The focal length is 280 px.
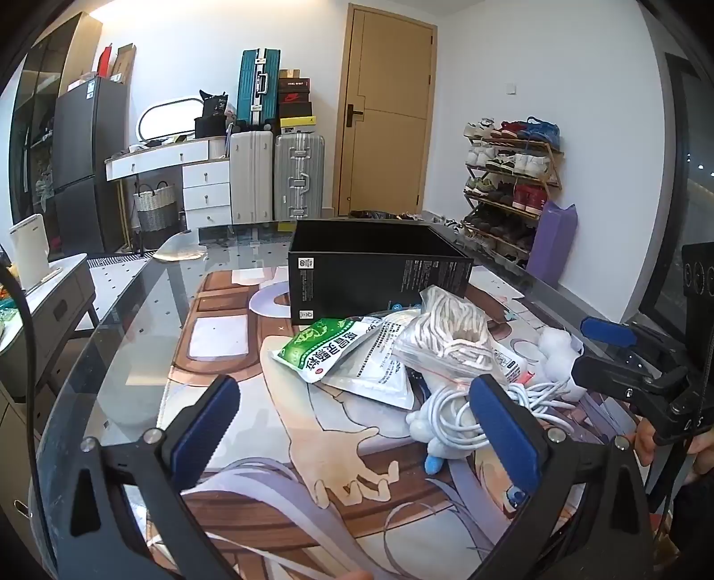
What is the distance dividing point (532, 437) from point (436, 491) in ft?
0.311

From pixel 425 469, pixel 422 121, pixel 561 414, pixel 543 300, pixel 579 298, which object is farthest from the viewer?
pixel 422 121

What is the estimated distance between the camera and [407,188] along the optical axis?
2.576 meters

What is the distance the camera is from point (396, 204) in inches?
103.87

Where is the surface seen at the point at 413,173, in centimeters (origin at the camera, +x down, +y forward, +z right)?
(-122.8, 251.3, 57.3)

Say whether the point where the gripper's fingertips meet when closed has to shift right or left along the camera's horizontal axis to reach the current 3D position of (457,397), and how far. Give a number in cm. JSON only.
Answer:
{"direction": "right", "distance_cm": 5.9}

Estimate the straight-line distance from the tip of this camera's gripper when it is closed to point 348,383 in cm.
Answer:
6.6

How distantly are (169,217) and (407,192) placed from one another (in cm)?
218.9

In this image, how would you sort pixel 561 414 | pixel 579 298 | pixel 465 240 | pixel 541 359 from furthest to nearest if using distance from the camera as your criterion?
pixel 579 298 → pixel 465 240 → pixel 541 359 → pixel 561 414

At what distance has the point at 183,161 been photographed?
1.416 m

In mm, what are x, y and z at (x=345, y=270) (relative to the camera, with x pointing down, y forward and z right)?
(-22, 238, -9)

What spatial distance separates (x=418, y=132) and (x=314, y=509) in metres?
2.851

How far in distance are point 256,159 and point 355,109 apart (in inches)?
42.24

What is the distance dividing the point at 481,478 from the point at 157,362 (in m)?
0.265

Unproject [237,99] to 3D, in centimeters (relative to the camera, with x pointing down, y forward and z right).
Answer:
(-142.5, 146.9, -85.8)

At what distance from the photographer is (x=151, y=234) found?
1562 mm

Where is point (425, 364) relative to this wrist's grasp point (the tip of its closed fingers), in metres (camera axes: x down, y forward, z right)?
(0.004, 0.020, 0.040)

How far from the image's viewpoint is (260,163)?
1.616 metres

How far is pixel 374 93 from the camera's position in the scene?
6.472 feet

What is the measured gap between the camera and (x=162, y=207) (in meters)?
1.531

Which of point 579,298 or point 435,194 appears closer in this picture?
point 579,298

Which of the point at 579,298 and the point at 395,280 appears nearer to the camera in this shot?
the point at 395,280

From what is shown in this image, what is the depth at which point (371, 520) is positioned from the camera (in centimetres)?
10.9

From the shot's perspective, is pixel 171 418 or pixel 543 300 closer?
pixel 171 418

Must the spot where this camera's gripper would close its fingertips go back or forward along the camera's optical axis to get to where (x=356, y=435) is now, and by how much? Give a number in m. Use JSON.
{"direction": "forward", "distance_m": 0.030}

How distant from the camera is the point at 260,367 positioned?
0.677 feet

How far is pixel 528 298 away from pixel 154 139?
2.523 meters
